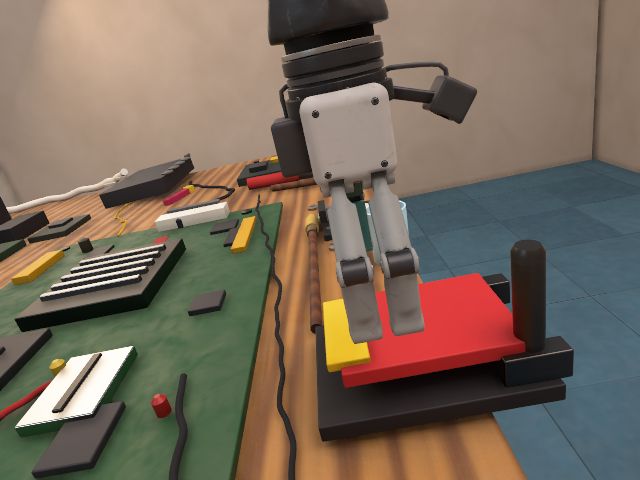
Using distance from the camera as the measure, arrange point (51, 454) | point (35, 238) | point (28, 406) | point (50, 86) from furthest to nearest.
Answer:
point (50, 86), point (35, 238), point (28, 406), point (51, 454)

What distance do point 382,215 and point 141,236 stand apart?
0.957m

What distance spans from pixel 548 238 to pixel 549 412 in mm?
1232

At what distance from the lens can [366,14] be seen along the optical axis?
22.8 centimetres

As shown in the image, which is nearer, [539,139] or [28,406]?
[28,406]

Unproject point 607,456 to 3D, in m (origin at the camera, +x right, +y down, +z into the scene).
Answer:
(0.758, 0.571, 1.111)

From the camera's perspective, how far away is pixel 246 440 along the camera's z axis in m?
0.412

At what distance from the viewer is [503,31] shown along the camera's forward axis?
2891mm

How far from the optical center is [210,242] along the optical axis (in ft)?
3.024

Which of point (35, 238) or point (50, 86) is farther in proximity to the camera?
point (50, 86)

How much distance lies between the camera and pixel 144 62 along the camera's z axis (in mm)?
2904

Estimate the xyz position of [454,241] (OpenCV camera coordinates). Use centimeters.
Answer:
(78.0, 0.9, 244.2)

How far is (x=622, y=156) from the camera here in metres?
2.935

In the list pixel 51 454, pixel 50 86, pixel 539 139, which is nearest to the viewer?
pixel 51 454

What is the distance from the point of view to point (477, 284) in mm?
461

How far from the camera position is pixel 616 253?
78.11 inches

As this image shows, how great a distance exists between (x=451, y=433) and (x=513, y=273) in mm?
152

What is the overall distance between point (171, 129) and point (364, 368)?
3.071 m

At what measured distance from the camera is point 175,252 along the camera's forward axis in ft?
2.785

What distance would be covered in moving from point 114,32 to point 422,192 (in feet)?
8.074

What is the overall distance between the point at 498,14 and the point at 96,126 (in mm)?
2923

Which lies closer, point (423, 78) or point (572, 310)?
point (572, 310)

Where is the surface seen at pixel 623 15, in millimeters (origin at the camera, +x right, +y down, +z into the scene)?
(1926, -1424, 2673)
